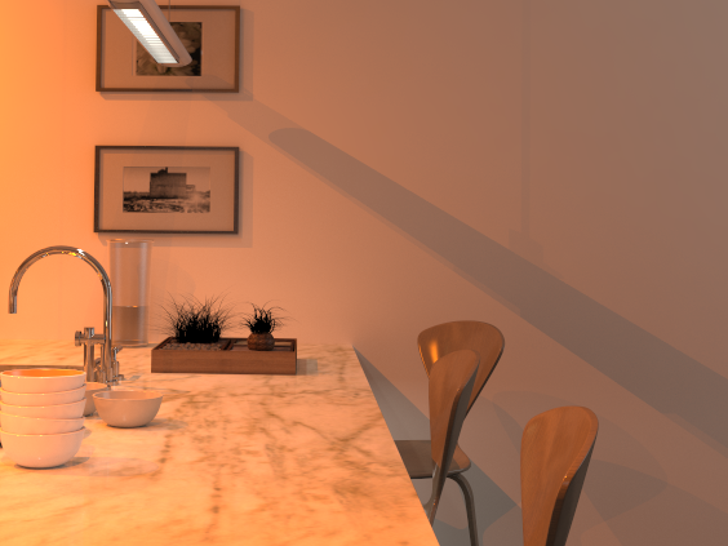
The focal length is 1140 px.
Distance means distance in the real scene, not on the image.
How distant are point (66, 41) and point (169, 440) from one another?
218cm

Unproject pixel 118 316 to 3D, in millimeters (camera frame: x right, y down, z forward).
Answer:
(-792, 142, 3654)

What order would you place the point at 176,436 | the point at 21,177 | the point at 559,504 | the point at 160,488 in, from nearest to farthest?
the point at 559,504, the point at 160,488, the point at 176,436, the point at 21,177

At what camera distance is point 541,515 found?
1.76 meters

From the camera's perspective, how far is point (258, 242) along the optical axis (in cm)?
390

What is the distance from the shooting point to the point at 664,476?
4006mm

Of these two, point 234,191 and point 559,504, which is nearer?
point 559,504

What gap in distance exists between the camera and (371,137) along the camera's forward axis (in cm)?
391

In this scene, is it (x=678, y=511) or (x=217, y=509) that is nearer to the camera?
(x=217, y=509)

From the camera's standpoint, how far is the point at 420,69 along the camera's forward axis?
3913mm

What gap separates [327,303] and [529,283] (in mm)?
689

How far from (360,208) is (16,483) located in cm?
234

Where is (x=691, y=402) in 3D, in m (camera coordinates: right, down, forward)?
(1.09, 0.43, 4.00)

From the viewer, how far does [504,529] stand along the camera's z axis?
398 cm

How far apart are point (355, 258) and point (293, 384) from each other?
43.0 inches

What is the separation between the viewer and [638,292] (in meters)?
3.98

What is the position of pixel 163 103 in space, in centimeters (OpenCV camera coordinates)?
(-69, -58, 387)

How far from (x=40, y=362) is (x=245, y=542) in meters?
1.97

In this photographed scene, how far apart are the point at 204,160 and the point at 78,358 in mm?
875

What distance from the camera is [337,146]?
3.91 m

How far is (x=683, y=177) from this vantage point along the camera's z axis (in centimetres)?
397

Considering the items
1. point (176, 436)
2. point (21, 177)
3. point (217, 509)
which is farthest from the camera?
point (21, 177)

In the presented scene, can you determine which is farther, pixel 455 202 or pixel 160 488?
pixel 455 202
